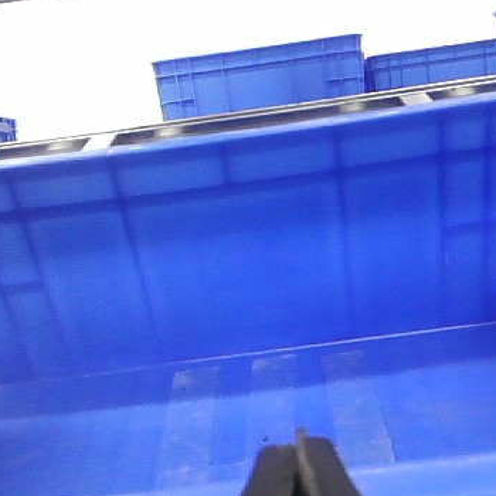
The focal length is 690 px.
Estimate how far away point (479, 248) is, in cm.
45.7
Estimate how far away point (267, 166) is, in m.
0.425
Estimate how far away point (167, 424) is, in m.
0.435
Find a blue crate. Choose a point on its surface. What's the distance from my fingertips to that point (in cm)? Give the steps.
Where the fingertips would meet: at (297, 494), depth ≈ 11.7 cm
Blue crate: at (320, 68), depth ≈ 132.8 cm
Ahead = object depth - fingertip depth = 132.8 - 11.7 = 121.1 cm
Right of the fingertips ≈ 5.3 cm
Down from the fingertips ≈ -48.4 cm
Straight-line distance = sqrt(ahead^2 + right^2 + down^2) = sqrt(121.1^2 + 5.3^2 + (-48.4)^2) = 130.5 cm
